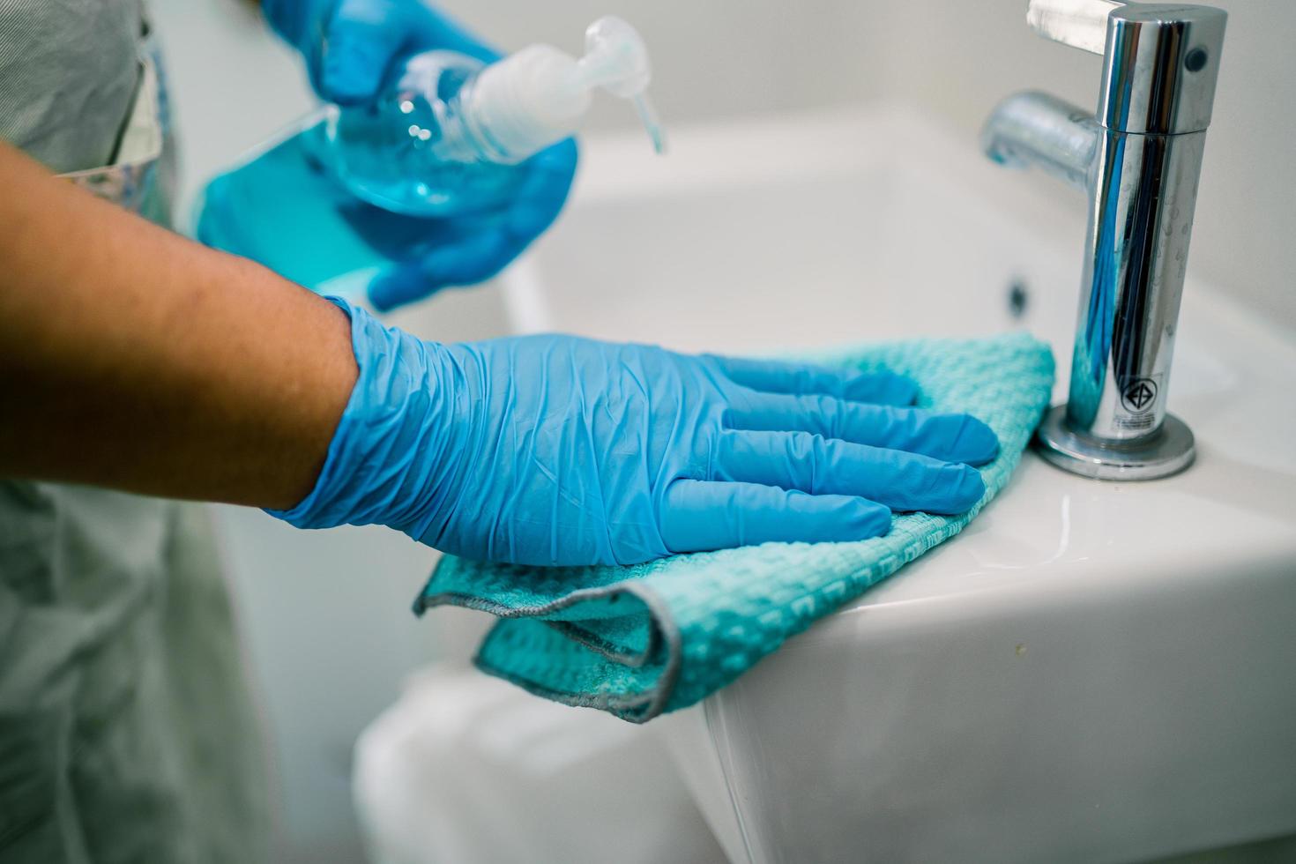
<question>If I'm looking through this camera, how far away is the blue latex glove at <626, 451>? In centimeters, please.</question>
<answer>42.5 centimeters</answer>
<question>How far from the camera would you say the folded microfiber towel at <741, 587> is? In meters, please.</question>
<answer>0.372 meters</answer>
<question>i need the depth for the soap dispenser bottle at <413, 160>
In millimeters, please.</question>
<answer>582 millimeters</answer>
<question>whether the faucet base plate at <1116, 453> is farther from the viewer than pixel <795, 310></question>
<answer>Nope</answer>
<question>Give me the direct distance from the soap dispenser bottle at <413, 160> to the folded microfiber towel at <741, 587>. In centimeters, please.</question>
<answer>28.8 centimeters</answer>
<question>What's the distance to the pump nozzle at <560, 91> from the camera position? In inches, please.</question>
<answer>19.6 inches</answer>
